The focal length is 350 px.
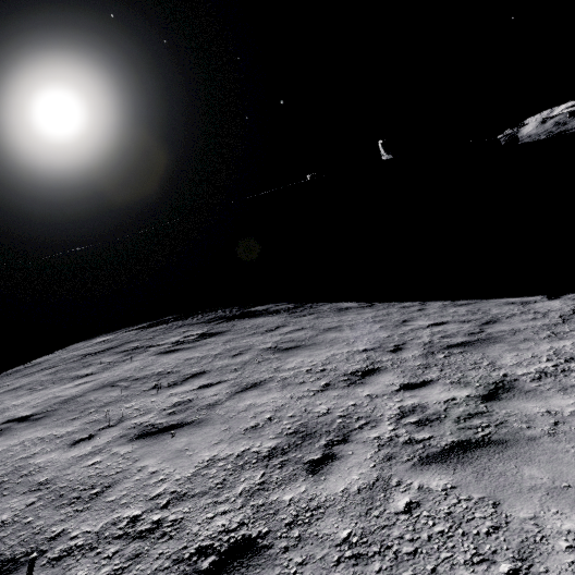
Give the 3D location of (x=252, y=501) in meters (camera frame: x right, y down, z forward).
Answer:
(-0.33, 2.08, 3.38)

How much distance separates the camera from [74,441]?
575cm

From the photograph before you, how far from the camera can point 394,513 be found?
286 centimetres

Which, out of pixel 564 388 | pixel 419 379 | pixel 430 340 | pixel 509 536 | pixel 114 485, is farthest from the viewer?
pixel 430 340

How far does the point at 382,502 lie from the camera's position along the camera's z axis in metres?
3.02

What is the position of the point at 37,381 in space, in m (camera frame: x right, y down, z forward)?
(-7.55, 2.89, 10.85)

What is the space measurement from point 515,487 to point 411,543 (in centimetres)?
110

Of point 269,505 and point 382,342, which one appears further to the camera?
point 382,342

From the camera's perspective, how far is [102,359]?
468 inches

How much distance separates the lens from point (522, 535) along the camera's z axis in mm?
2422

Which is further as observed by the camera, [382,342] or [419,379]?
[382,342]

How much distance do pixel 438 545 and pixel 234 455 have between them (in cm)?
252

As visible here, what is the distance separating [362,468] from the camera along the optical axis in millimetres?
3561

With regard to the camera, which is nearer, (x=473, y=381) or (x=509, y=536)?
(x=509, y=536)

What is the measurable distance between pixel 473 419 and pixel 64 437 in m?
6.36

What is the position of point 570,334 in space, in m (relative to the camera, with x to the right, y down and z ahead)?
(5.51, 0.95, 6.59)

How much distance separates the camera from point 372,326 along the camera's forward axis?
999 centimetres

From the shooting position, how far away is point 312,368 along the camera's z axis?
7196 millimetres

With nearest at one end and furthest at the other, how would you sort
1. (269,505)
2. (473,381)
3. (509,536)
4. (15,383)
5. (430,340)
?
(509,536), (269,505), (473,381), (430,340), (15,383)

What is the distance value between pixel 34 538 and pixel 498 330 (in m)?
8.52

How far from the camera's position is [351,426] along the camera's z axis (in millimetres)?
4518

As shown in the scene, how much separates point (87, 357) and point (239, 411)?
9538 mm

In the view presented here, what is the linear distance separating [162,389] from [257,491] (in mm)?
4868
